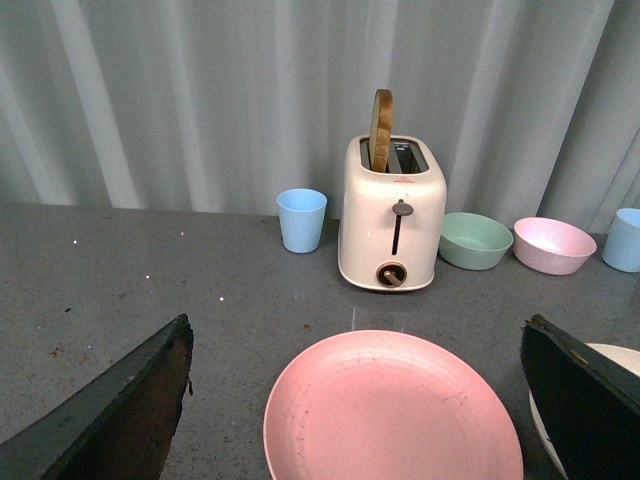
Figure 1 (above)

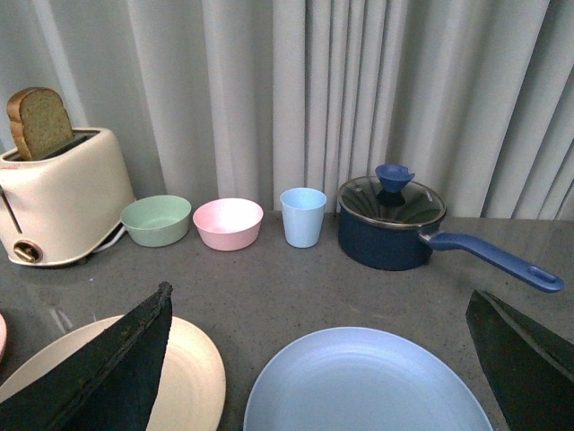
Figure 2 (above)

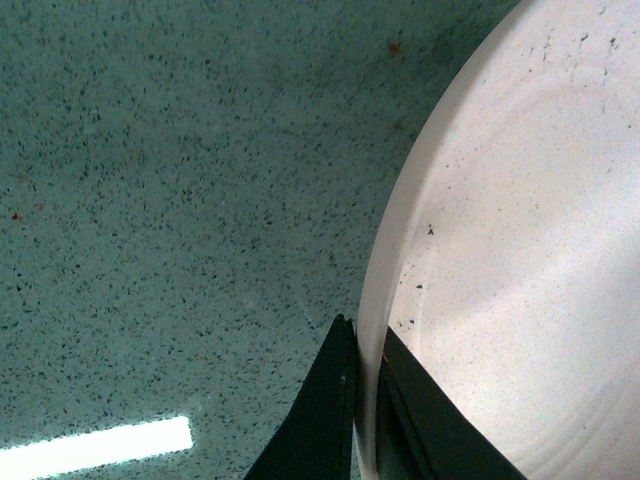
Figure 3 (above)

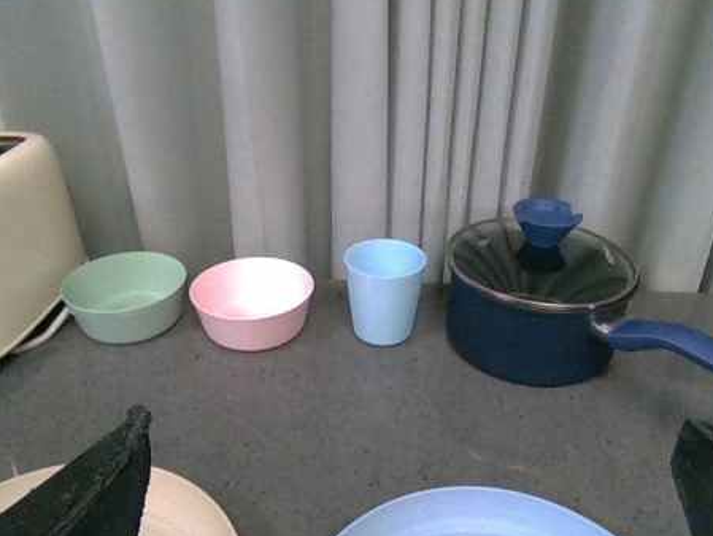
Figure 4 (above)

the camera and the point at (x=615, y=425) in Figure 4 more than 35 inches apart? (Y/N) N
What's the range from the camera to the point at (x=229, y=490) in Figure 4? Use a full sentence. Measured from the camera, the point at (x=229, y=490) in Figure 4 is 17.3 inches away.
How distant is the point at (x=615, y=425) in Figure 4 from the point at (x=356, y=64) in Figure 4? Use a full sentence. The distance from the point at (x=356, y=64) in Figure 4 to the point at (x=615, y=425) in Figure 4 is 15.2 inches.
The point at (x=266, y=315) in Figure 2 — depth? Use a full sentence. In camera coordinates, the point at (x=266, y=315) in Figure 2 has a depth of 18.5 inches.
